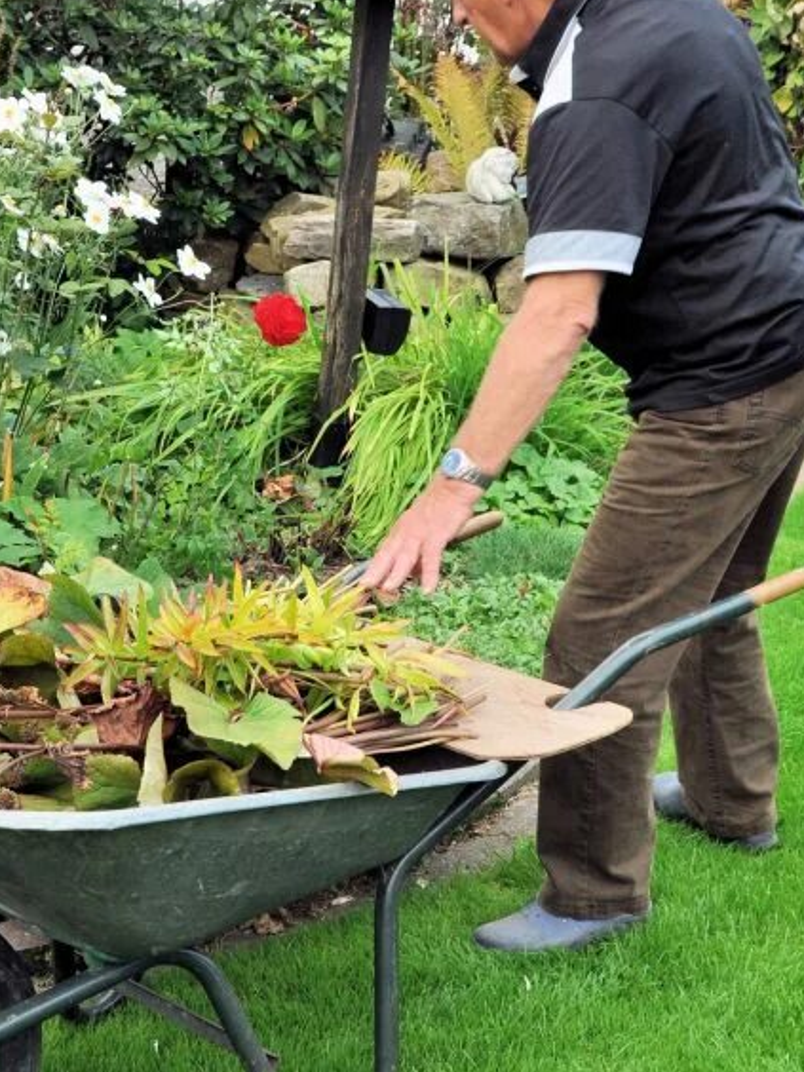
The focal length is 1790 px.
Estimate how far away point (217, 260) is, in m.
6.832
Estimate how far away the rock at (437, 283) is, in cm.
647.3
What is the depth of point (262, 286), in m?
6.598
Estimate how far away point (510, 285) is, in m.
6.621
